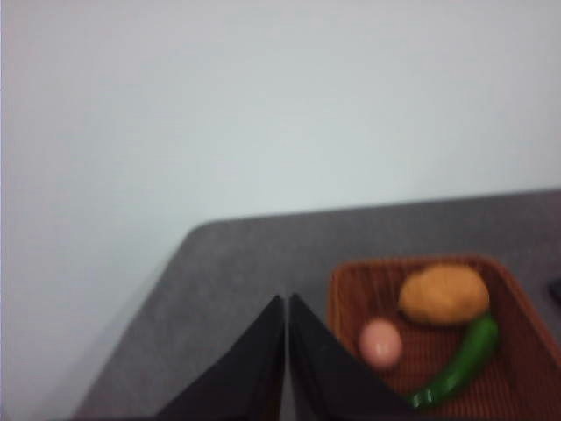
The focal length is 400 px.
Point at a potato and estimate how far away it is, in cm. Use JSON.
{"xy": [444, 294], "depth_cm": 41.4}
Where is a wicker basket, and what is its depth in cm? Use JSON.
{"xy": [517, 386], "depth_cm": 35.5}
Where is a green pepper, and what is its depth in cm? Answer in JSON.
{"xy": [479, 342], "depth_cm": 38.0}
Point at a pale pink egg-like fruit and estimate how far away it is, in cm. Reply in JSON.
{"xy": [380, 346], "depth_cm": 38.7}
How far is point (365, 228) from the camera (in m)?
0.703
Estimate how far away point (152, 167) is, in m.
0.748
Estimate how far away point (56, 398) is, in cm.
90.0
